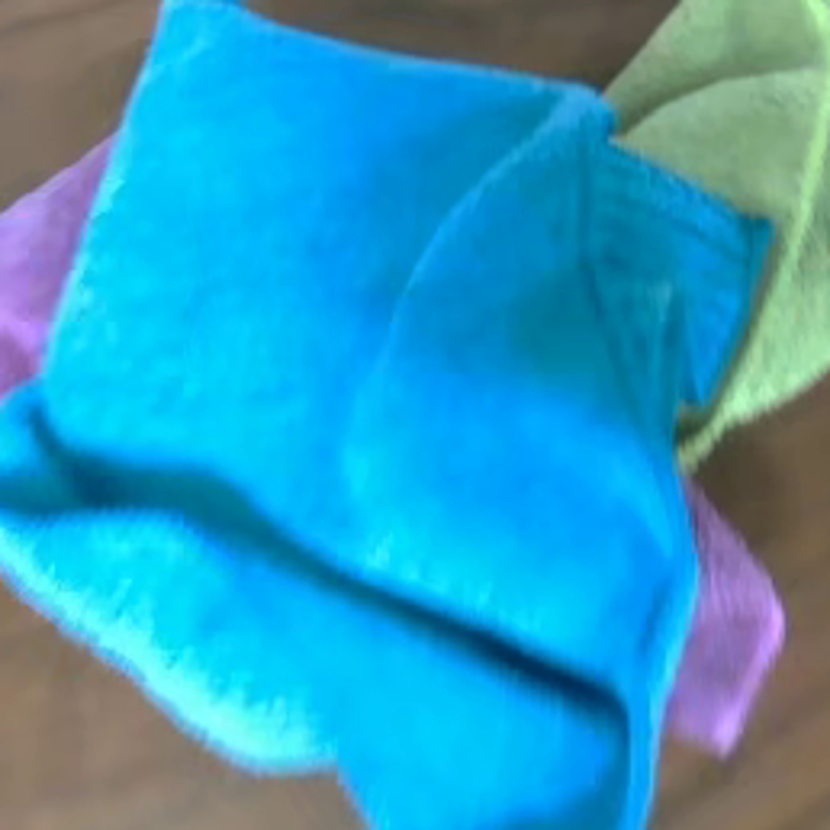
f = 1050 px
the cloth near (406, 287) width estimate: 160 millimeters.
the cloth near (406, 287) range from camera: 223 millimeters.
